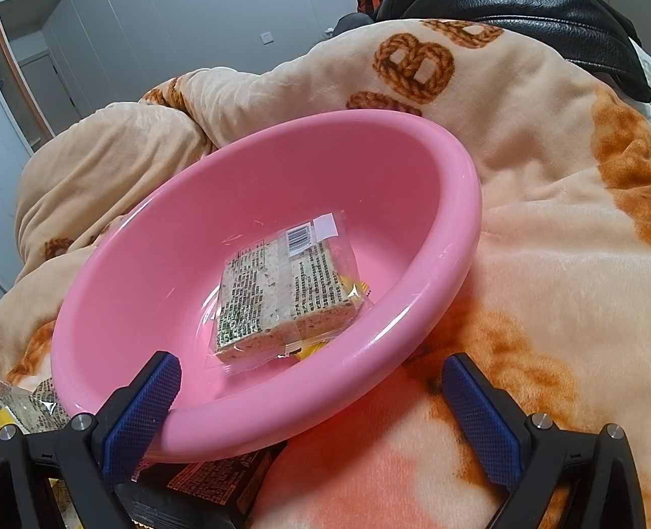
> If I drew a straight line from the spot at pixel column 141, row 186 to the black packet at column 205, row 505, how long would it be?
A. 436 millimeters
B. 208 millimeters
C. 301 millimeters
A. 436 millimeters
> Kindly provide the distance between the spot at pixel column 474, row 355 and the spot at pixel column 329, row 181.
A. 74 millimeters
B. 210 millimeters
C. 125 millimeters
B. 210 millimeters
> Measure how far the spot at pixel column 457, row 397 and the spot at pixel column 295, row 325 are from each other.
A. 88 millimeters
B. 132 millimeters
B. 132 millimeters
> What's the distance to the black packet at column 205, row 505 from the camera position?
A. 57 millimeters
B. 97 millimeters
B. 97 millimeters
